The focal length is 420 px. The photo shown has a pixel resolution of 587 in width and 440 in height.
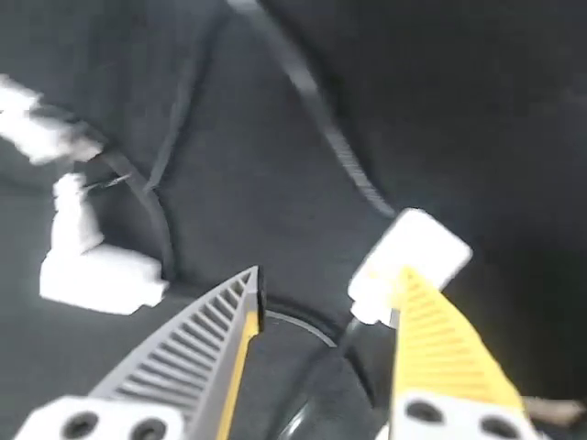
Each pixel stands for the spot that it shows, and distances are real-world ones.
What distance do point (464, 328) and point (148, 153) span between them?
0.587ft

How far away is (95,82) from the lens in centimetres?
22.3

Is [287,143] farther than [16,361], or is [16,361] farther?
[16,361]

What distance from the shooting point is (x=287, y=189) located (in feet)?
0.688

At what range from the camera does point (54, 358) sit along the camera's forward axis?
24.9 cm

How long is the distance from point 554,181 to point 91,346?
25.5cm

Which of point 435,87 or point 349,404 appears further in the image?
point 349,404

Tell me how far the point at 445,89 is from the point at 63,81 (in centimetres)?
19.6

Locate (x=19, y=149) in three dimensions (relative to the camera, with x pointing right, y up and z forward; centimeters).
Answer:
(-14.9, 3.7, 23.7)

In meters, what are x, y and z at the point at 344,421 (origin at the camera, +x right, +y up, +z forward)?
(0.031, -0.107, 0.217)

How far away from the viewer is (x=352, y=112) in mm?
199

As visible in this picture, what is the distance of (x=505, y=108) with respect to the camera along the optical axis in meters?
0.187

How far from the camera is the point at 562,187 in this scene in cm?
18.6

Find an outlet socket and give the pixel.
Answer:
(410, 260)

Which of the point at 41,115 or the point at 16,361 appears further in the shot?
the point at 16,361

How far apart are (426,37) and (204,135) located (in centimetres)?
11.5

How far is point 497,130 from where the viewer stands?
0.618ft

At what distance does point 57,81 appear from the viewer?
22.7 centimetres
